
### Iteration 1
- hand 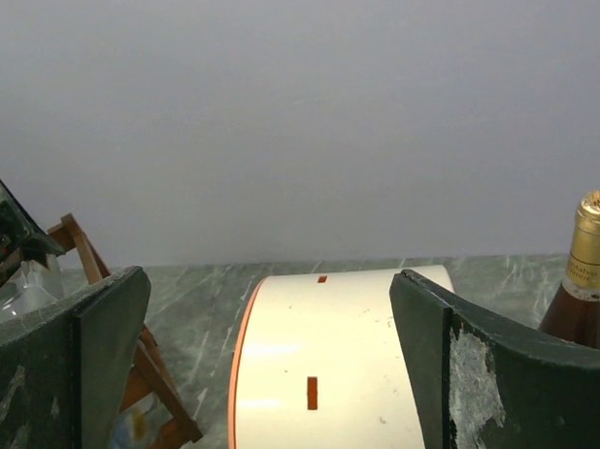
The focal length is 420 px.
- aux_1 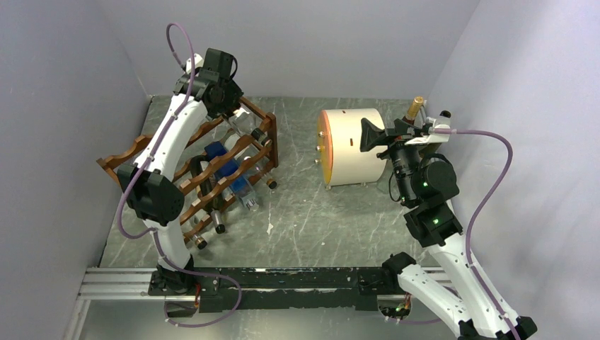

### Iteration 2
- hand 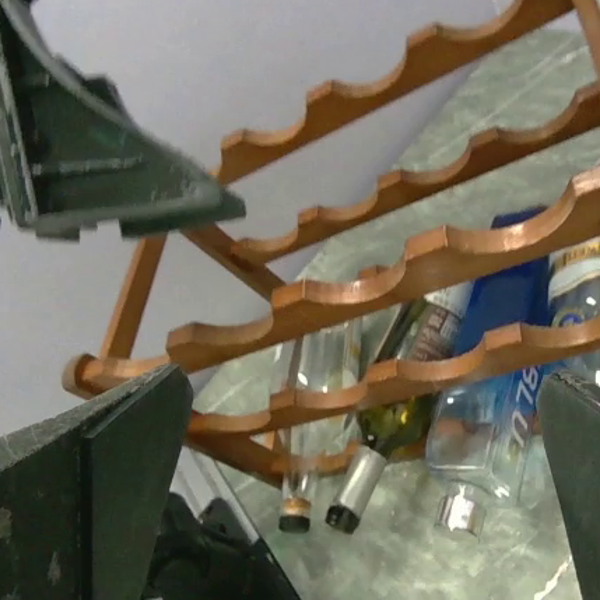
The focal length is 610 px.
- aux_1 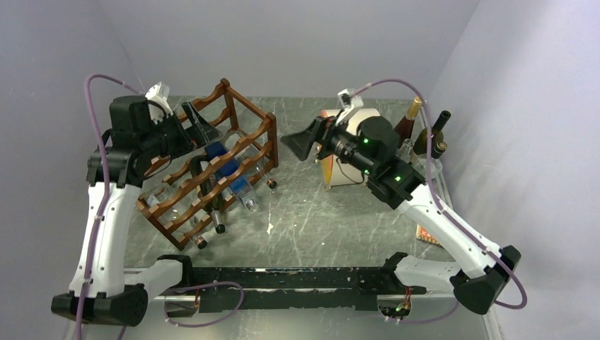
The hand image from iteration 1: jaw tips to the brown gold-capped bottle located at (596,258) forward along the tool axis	3.0 in
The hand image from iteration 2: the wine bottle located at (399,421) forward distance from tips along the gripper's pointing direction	7.3 in
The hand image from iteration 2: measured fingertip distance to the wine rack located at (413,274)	7.8 in
